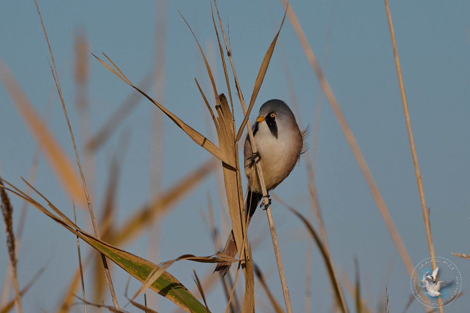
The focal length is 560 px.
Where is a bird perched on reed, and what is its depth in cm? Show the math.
Pixel: (269, 157)
Edges: (224, 274), (287, 106)
Apparent size = √((287 - 224)² + (274 - 106)²) = 179 px
True size ≈ 14.2 cm
Distance from the camera = focal length × true size / apparent size = 560 × 14.2 / 179 = 44.4 cm
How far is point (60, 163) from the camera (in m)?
0.344
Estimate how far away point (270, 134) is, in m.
0.434
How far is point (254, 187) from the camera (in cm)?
44.2
